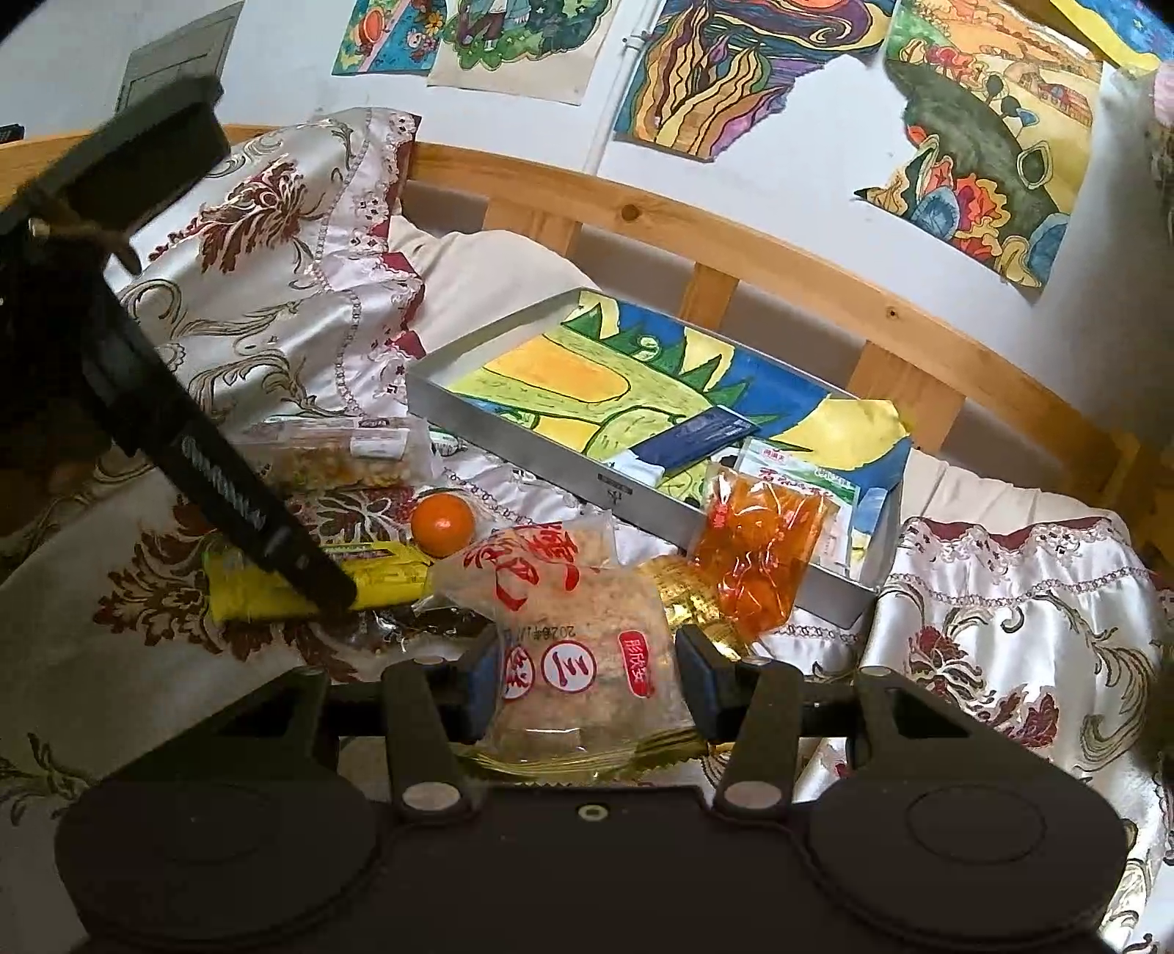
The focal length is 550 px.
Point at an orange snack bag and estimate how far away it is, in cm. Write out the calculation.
Pixel: (760, 531)
Edges: (696, 541), (804, 572)
Span in the image = √((804 − 696)² + (572 − 541)²) = 112 px
Real span ≈ 6.1 cm
Distance = focal length × real span ÷ span in the image = 550 × 6.1 ÷ 112 = 30.0 cm
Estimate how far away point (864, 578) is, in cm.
31.4
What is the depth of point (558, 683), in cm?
13.0
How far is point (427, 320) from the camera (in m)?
0.45
